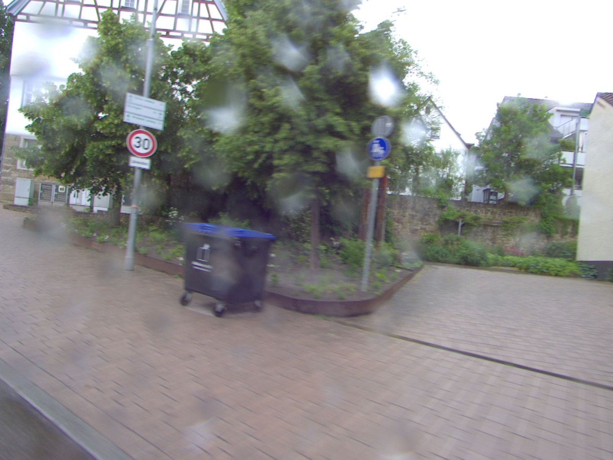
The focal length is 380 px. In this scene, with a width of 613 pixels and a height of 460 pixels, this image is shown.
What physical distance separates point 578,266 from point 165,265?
16599 mm

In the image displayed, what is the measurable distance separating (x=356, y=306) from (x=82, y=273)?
5.79 meters

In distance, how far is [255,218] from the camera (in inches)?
782

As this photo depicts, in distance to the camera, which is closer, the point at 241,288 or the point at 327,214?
the point at 241,288

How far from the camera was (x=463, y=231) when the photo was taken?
23.9m

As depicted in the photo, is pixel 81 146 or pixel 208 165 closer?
pixel 208 165

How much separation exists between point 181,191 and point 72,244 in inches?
289

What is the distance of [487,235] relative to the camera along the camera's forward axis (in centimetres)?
2805

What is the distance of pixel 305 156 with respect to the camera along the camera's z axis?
7.29 m

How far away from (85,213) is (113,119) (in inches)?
416

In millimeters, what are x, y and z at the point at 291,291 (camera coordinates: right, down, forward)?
(-277, 1077, 6889)

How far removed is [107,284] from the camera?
733 centimetres

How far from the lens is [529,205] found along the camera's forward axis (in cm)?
3043

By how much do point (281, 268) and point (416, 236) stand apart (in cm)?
2217

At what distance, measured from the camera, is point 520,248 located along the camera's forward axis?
77.3 feet

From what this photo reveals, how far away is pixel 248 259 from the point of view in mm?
5768

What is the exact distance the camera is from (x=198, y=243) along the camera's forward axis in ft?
19.4

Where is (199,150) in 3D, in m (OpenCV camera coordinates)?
(-3.27, -2.32, 11.74)

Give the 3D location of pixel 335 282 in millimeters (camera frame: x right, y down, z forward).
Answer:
(628, 1080, 8072)

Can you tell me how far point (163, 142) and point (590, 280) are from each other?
16720 mm

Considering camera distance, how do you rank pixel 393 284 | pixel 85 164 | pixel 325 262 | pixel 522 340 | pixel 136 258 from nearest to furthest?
1. pixel 522 340
2. pixel 393 284
3. pixel 136 258
4. pixel 325 262
5. pixel 85 164

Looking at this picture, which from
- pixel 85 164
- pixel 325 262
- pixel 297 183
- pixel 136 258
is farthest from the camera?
pixel 85 164

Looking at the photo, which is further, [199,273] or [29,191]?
[29,191]
